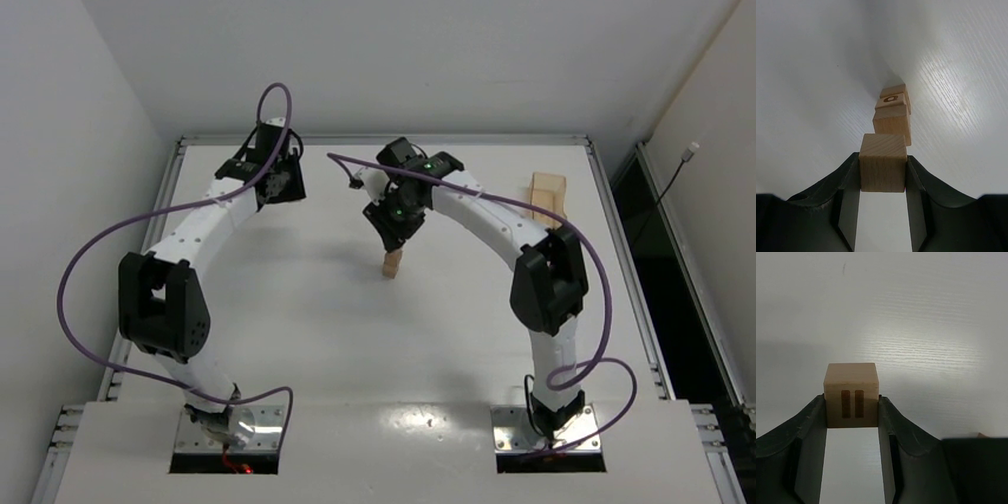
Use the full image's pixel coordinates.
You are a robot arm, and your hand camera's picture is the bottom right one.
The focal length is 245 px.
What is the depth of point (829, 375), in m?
0.143
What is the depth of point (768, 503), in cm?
6.2
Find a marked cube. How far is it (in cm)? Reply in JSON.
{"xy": [852, 381], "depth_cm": 13.3}
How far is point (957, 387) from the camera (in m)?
0.331
